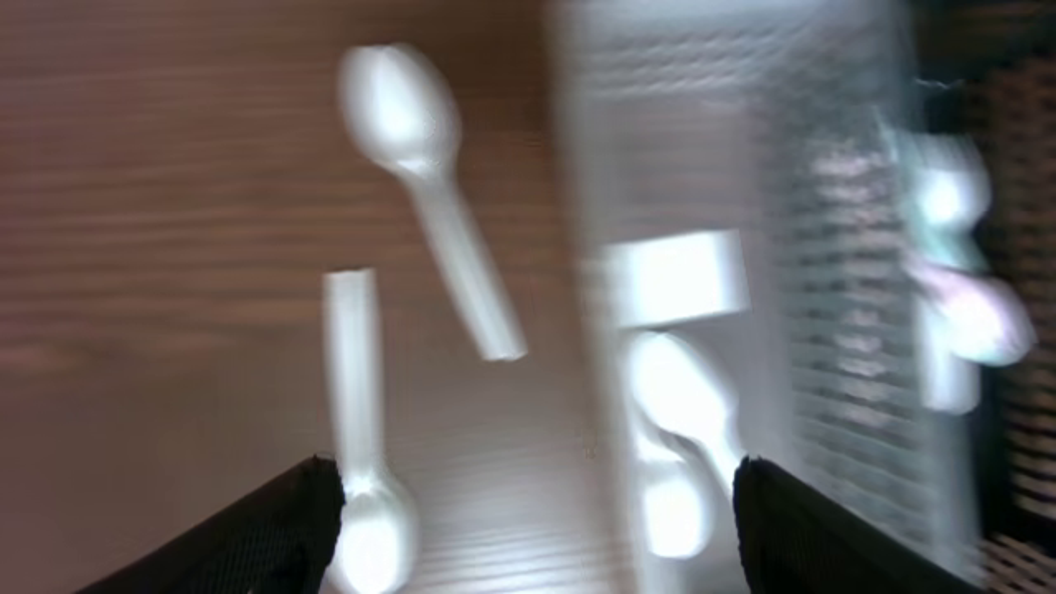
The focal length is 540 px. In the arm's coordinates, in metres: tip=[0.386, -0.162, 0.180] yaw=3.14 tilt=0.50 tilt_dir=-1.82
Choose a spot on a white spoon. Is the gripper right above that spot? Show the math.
White spoon: at (398, 104)
Spot straight below the gripper: (481, 372)
Gap right in the image ≈ -0.044 m
Gap up in the image ≈ 0.135 m
Image right, in the arm's axes = (cos(yaw), sin(yaw)) = (cos(3.14), sin(3.14)) = (-1.000, 0.002)
Image up, in the arm's axes = (-sin(yaw), cos(yaw)) = (-0.002, -1.000)
Move = gap right · image right + gap up · image up = -0.044 · (-1.000, 0.002) + 0.135 · (-0.002, -1.000) = (0.044, -0.135) m
New position = tip + move = (0.386, -0.162) + (0.044, -0.135) = (0.430, -0.297) m
Distance to move = √(0.044² + (-0.135)²) = 0.142 m
Lined up (within 0.02 m)? 0.142 ≥ 0.02, so no
